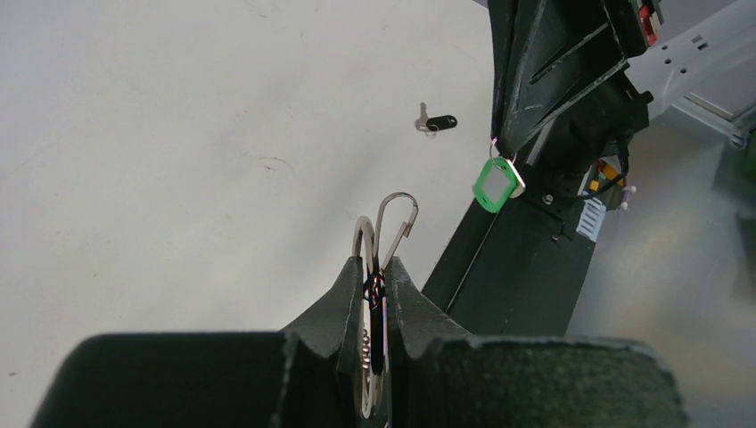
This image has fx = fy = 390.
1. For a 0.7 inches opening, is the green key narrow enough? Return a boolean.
False
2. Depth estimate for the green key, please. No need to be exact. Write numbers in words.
Nine inches
